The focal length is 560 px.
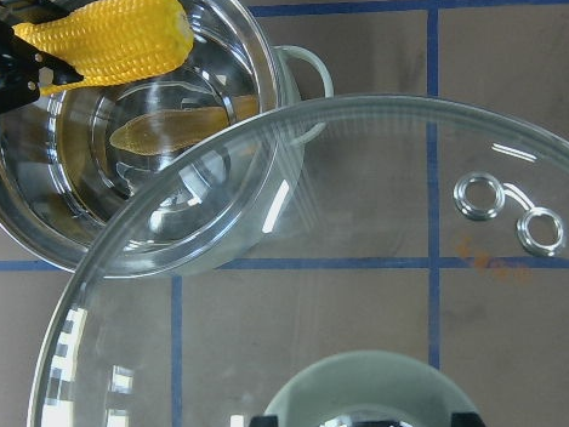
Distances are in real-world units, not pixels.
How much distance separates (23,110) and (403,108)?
0.365m

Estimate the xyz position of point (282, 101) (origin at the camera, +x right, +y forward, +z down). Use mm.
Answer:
(-1, 405, -80)

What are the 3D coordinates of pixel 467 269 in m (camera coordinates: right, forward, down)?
(0.164, 0.489, 0.050)

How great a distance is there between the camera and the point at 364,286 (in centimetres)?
50.5

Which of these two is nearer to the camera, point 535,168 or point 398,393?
point 398,393

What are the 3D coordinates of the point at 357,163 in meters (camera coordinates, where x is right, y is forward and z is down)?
(0.061, 0.470, -0.042)

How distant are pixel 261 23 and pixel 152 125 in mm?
140

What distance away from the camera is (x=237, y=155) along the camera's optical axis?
0.704 feet

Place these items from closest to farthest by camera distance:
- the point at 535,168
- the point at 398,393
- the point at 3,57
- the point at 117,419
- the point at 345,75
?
the point at 398,393, the point at 535,168, the point at 3,57, the point at 117,419, the point at 345,75

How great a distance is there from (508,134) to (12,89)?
265 millimetres

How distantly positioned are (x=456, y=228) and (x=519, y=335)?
110 millimetres

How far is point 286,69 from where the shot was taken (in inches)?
16.97

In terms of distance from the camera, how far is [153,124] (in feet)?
1.678

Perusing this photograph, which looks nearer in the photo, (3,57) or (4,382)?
(3,57)

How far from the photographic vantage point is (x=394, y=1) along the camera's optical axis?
1.693ft

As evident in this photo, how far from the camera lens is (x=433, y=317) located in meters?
0.494

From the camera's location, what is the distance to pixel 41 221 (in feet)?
1.422

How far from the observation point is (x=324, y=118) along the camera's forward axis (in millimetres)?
205

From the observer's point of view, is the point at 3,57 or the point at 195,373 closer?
the point at 3,57

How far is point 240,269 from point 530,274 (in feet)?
0.856

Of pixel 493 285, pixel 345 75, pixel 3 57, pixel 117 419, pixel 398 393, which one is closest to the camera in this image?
pixel 398 393

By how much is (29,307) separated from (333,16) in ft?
1.325

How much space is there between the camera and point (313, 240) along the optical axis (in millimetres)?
513
